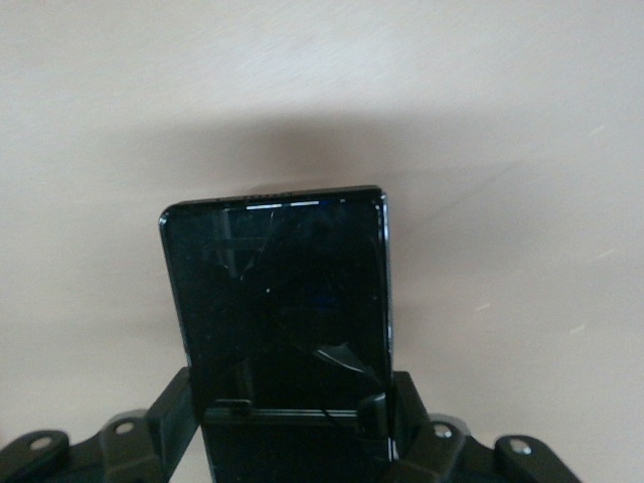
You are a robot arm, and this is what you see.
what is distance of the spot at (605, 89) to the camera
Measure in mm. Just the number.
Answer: 168
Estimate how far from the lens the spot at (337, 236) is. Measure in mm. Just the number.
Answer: 117
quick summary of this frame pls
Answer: A black, glossy phone-like device sits between two black gripper fingers, with a plain pale surface behind it.
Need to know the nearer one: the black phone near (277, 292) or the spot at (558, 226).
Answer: black phone near (277, 292)
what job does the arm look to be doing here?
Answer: gripping or handling a phone
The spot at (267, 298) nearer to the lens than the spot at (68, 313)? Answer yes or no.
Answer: Yes
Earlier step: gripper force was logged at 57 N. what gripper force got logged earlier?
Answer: 57 N
